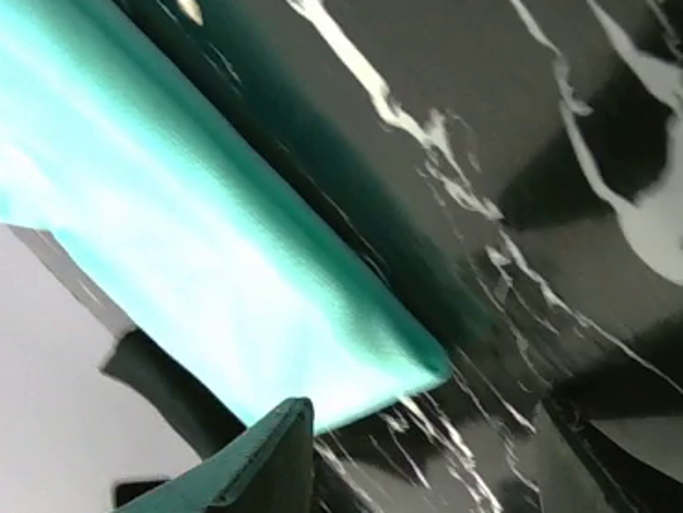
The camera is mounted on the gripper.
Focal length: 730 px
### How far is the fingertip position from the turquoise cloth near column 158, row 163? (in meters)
0.082 meters

